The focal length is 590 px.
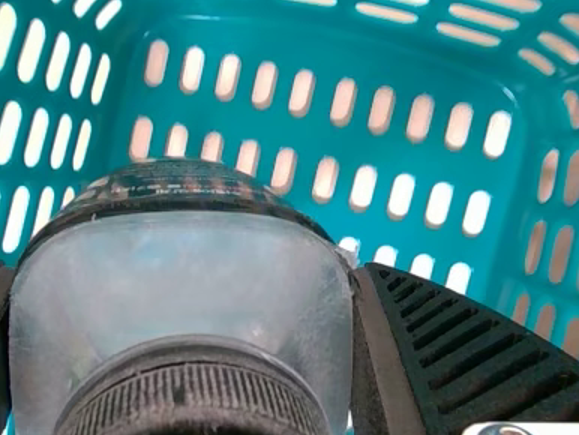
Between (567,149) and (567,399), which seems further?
(567,149)

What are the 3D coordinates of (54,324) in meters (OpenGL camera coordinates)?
(-0.041, -0.019, -0.097)

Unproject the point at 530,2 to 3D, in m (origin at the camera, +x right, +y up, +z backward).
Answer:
(0.082, 0.074, -0.212)

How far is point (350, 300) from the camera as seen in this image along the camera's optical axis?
112 mm

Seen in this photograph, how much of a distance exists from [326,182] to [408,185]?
0.04m

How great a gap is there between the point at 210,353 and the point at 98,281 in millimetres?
26

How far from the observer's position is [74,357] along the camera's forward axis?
0.10m

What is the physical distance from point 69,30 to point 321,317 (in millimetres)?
173

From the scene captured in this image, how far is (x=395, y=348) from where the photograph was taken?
0.10m

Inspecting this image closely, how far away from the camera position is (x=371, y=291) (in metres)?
0.11

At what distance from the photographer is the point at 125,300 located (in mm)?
96

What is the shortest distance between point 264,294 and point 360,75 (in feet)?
0.66

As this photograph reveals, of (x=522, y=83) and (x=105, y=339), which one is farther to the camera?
(x=522, y=83)

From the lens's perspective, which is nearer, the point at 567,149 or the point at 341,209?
the point at 567,149

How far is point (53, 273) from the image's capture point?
0.10 m

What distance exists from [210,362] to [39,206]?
0.563 feet

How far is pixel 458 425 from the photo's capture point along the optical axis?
79 mm

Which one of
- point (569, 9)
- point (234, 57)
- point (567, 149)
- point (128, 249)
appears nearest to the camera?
point (128, 249)

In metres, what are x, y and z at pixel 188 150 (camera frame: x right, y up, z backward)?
(-0.049, 0.032, -0.280)

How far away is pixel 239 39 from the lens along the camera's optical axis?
0.28 meters

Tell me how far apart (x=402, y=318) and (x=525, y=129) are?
207 millimetres

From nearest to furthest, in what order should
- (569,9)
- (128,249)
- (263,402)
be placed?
(263,402), (128,249), (569,9)

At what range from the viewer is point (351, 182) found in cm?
28.4
